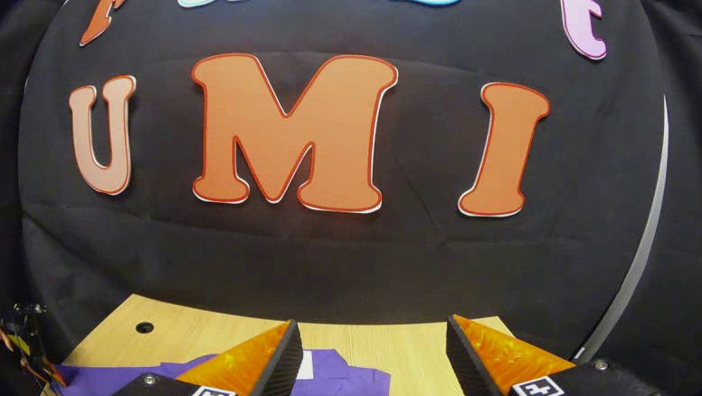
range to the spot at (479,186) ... 518 millimeters
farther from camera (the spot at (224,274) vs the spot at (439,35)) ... the spot at (224,274)
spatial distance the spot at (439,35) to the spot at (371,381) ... 747 millimeters
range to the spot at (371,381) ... 485 millimeters
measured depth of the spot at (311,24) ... 403 millimeters
